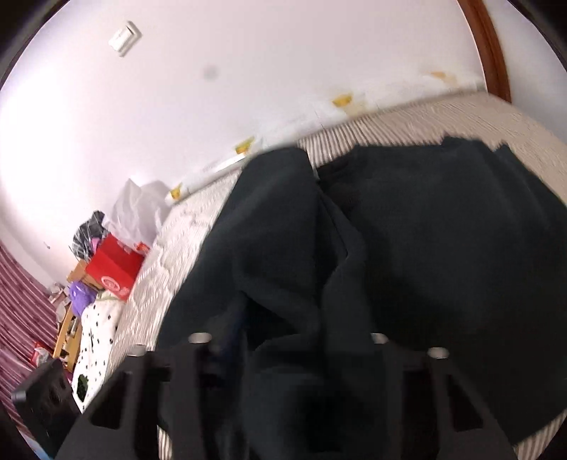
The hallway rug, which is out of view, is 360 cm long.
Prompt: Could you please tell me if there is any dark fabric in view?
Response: Yes, there is dark fabric in view.

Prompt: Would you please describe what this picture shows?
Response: A wide-angle view from a gripper camera shows dark fabric spread over a light patterned surface beside a white wall, with a few assorted items off to the left.

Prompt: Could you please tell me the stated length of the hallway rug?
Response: 360 cm

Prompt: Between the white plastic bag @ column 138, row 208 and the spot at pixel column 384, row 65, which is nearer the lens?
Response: Of the white plastic bag @ column 138, row 208 and the spot at pixel column 384, row 65, the one nearer the lens is the spot at pixel column 384, row 65.

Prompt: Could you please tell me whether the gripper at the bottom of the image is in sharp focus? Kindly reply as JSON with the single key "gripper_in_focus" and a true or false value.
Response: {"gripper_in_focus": false}

